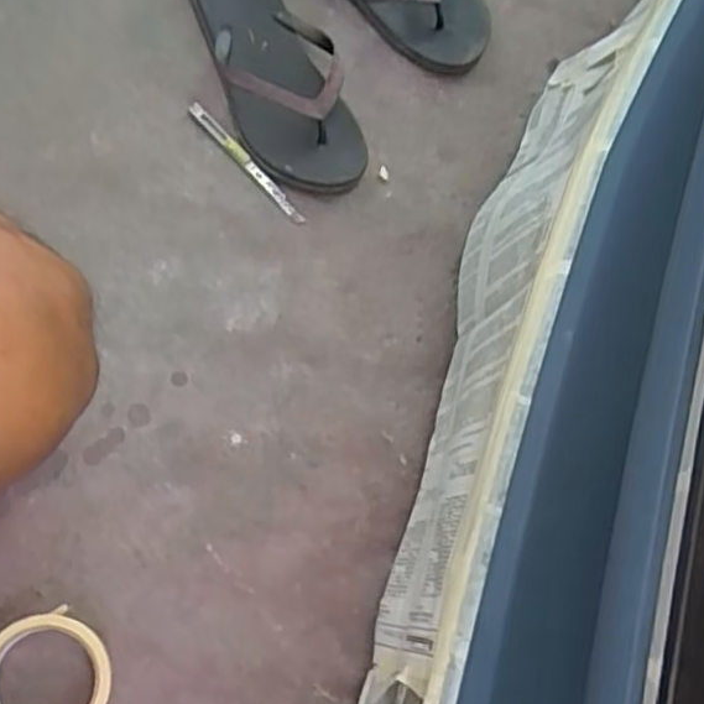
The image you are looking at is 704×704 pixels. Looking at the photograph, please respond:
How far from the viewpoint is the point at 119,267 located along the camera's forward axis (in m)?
0.707

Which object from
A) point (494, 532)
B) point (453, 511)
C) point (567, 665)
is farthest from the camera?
point (453, 511)

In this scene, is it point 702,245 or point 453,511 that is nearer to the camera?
point 702,245

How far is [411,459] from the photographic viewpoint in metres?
0.705

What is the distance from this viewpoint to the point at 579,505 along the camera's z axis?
0.466 m

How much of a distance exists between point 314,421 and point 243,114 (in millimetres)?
288

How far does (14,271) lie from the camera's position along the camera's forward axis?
32.0 centimetres

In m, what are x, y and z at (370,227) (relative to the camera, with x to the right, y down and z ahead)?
(0.015, -0.113, 0.777)

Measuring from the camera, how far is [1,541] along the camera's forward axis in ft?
2.063

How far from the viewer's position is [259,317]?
72.5 centimetres

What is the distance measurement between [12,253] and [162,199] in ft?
1.389

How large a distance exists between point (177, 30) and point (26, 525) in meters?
0.476

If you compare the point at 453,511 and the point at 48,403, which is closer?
the point at 48,403

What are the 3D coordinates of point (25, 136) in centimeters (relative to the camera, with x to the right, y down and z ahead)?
(-30.0, -19.8, 75.1)

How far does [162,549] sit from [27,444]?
356mm

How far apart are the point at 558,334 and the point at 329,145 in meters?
0.323

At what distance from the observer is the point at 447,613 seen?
0.483 meters

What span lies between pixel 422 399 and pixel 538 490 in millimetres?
243

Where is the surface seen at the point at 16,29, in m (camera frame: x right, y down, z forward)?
(-0.315, -0.303, 0.773)

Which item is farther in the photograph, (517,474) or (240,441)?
(240,441)

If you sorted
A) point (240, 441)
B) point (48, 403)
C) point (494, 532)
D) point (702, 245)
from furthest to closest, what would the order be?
point (240, 441), point (494, 532), point (702, 245), point (48, 403)

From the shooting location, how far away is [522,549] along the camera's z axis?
474 mm

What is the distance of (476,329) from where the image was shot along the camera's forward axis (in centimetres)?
66.1
